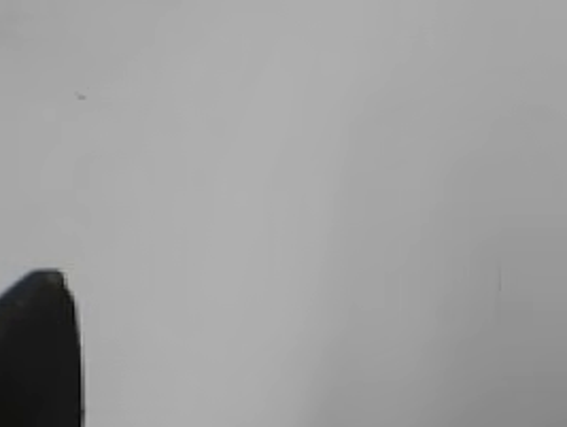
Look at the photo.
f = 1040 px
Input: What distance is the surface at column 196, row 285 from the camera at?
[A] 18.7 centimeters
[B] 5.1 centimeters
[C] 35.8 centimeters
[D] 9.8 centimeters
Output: [C]
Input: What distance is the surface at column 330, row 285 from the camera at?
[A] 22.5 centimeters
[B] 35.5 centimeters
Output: [B]
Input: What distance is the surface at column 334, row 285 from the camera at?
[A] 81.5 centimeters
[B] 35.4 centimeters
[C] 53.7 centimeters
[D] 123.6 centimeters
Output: [B]
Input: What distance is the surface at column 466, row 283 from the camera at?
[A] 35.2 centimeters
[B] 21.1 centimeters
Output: [A]
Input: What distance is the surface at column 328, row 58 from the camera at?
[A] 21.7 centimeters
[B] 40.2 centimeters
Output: [B]
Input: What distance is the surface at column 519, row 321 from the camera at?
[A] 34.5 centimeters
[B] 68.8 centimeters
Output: [A]
